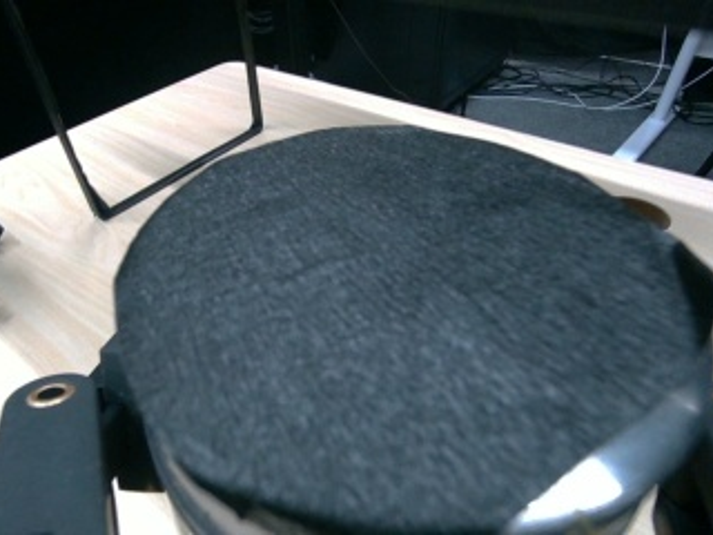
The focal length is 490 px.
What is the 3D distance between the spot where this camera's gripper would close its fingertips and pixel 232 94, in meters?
0.547

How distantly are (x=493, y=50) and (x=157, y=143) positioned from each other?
1883mm

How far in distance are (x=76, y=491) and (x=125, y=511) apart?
203 mm

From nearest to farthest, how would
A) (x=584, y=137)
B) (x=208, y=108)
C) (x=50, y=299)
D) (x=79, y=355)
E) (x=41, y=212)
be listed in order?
(x=79, y=355) → (x=50, y=299) → (x=41, y=212) → (x=208, y=108) → (x=584, y=137)

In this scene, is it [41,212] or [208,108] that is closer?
[41,212]

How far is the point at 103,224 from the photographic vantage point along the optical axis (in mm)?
395

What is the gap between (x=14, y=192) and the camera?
0.432 meters

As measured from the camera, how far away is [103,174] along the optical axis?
0.454 m

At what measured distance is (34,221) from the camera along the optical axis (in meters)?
0.398

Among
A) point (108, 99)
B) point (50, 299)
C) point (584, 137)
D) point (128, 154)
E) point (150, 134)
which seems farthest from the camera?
point (584, 137)

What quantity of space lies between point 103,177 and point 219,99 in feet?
0.634

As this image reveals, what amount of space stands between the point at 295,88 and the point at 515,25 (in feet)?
6.094

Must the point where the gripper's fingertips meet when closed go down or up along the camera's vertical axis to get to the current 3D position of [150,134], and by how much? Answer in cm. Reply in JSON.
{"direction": "up", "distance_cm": 15.3}

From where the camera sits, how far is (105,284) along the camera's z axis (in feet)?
1.117

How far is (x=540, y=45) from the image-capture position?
211.2 centimetres

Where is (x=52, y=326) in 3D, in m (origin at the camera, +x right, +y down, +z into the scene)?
(-0.206, 0.040, 0.311)

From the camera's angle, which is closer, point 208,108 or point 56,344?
point 56,344

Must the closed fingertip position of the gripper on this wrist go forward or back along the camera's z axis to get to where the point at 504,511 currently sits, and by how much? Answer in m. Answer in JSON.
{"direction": "back", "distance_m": 0.064}

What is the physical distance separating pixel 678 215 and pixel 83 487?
44.6 cm

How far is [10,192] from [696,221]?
1.935 feet

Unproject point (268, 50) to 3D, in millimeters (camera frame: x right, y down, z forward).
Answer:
(-314, -772, 1695)

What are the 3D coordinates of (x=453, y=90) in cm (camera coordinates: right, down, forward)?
(35.9, -66.4, 184.6)

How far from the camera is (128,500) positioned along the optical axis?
22.7 centimetres

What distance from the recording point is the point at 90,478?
5.9 cm

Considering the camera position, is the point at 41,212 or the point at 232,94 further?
the point at 232,94

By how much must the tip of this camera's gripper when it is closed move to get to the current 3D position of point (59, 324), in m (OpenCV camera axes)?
(-0.201, 0.032, 0.199)

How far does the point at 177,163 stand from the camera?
465mm
